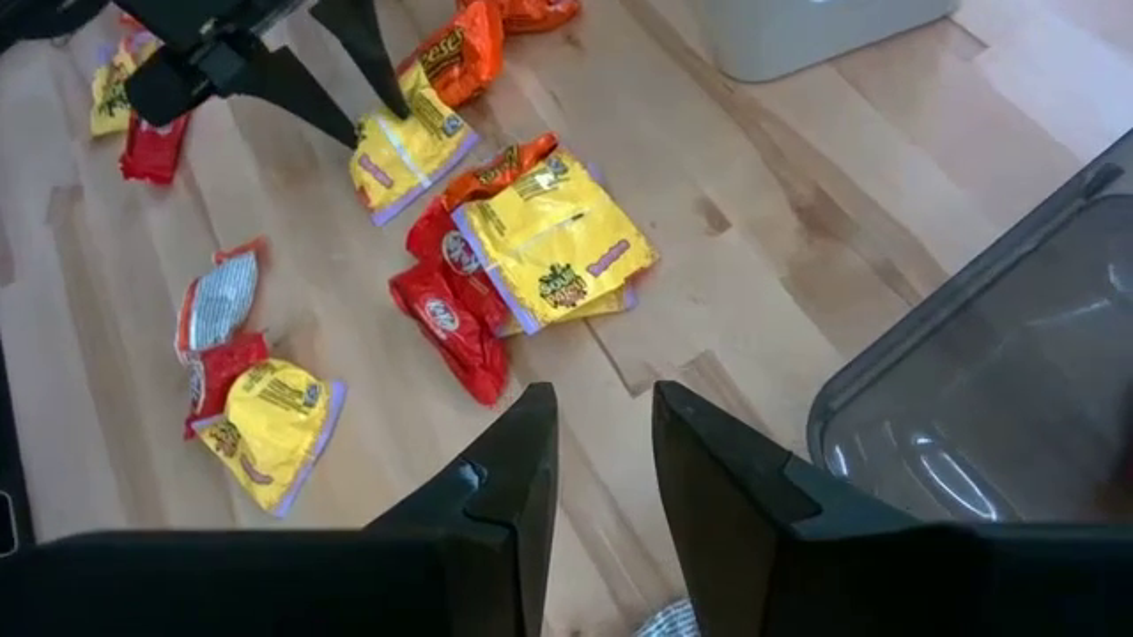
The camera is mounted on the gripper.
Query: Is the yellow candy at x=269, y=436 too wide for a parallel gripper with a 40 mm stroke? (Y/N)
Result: Y.
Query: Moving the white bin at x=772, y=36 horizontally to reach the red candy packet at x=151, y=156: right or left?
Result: Left.
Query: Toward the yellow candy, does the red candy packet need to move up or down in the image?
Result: Down.
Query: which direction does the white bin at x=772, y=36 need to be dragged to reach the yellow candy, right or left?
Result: Left.
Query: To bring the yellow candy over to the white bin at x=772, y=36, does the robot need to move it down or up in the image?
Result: Up.
